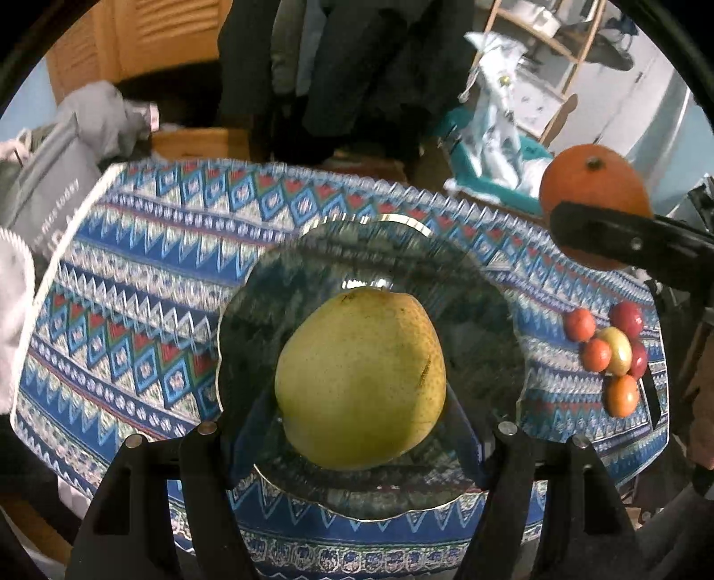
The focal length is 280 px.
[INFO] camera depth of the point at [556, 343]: 10.8 inches
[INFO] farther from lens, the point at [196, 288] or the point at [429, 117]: the point at [429, 117]
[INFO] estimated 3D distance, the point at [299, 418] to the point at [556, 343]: 13.1 inches
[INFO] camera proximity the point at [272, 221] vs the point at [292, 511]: the point at [292, 511]
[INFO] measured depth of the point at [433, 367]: 3.4 inches
